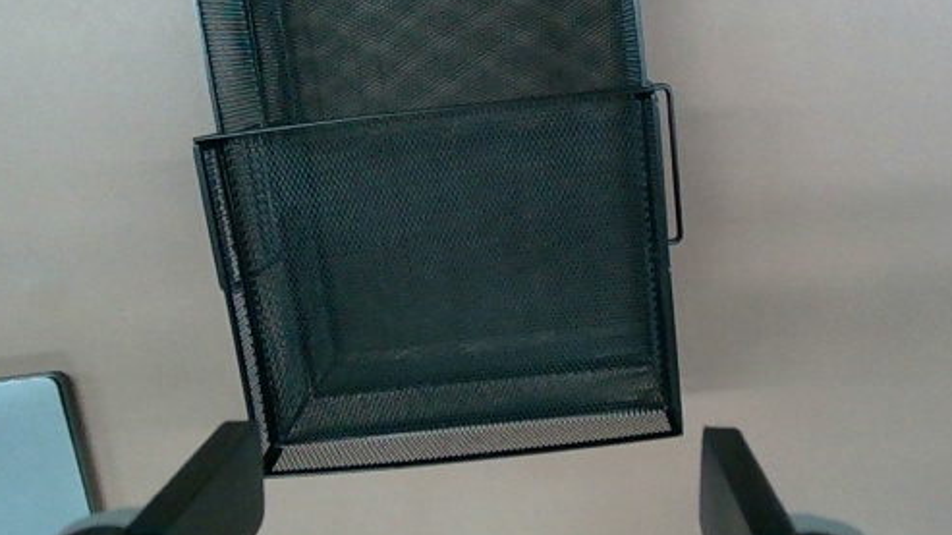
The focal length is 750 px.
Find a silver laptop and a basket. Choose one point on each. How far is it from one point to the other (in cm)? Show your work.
Silver laptop: pixel (2, 483), depth ≈ 58.9 cm
Basket: pixel (431, 170), depth ≈ 54.8 cm
Difference across the image ≈ 42.8 cm
Depth difference = 58.9 − 54.8 = 4.1 cm
Straight-line distance = √(difference across the image² + depth difference²) = √(42.8² + 4.1²) = 43.0 cm
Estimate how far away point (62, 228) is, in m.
0.562
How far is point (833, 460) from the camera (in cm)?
59.0
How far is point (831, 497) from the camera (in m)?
0.595
